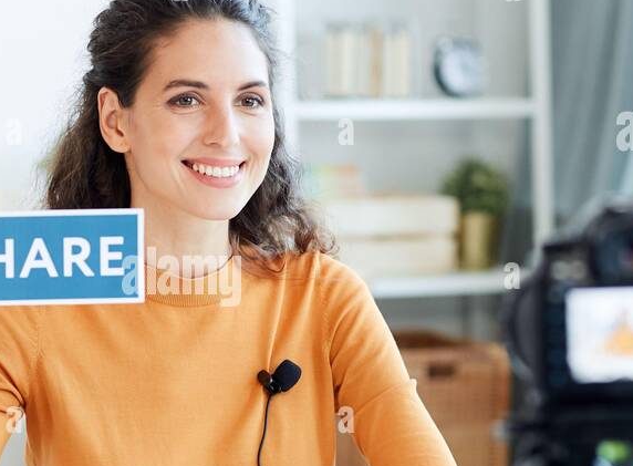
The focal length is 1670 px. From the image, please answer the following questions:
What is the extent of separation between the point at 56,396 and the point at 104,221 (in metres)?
0.46

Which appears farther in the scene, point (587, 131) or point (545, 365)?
point (587, 131)

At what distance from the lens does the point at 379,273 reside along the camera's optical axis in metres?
4.18

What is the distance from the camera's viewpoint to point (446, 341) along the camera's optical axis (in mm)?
4384

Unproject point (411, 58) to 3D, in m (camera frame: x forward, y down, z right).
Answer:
(4.35, -0.45, 0.24)

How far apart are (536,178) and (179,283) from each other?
2.35 meters

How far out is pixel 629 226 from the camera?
102 cm

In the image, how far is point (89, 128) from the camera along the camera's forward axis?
7.56 feet

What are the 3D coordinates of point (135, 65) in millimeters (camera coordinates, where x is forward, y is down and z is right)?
(2199, -219, -237)

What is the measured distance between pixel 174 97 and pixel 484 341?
8.69 ft

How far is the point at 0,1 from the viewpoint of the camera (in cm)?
417

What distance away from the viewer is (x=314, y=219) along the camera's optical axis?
235 centimetres

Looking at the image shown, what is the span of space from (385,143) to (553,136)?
0.46 m

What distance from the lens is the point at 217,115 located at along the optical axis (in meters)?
2.14

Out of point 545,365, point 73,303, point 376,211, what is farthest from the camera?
point 376,211

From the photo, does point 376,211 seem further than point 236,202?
Yes

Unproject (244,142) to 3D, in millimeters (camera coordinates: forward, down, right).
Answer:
(2133, -115, -92)

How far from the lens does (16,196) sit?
412 centimetres

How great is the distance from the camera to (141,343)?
212 cm

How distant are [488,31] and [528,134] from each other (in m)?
0.31

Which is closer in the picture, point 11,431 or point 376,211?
point 11,431

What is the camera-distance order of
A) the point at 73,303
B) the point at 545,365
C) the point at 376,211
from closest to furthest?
1. the point at 545,365
2. the point at 73,303
3. the point at 376,211

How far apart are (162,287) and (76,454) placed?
9.8 inches
